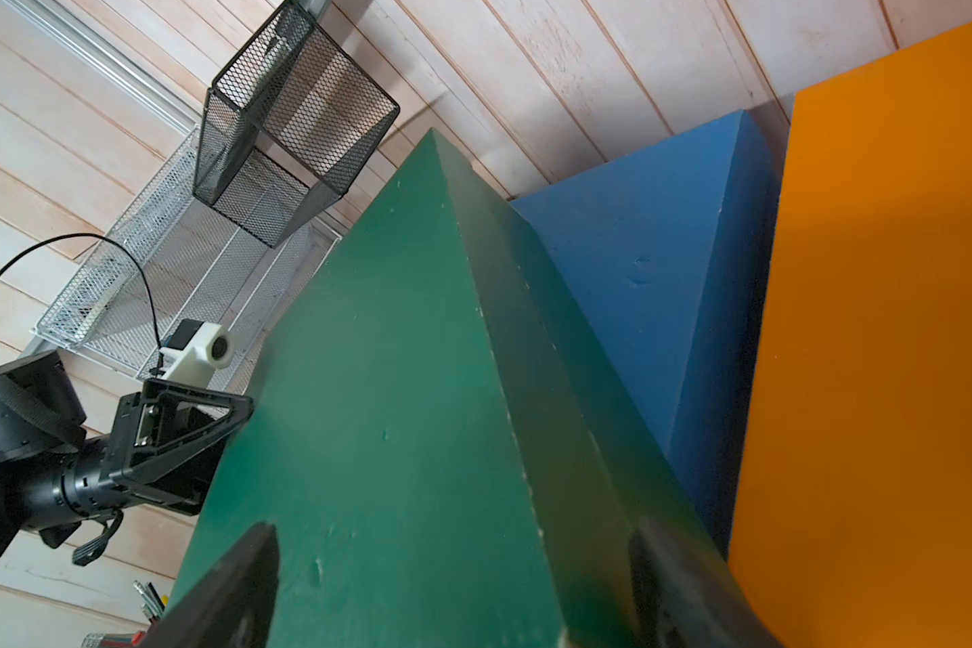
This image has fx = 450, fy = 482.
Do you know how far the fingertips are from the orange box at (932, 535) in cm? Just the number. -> 14.8
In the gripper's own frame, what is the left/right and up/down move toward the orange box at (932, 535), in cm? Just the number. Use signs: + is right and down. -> 14.1, 3.4
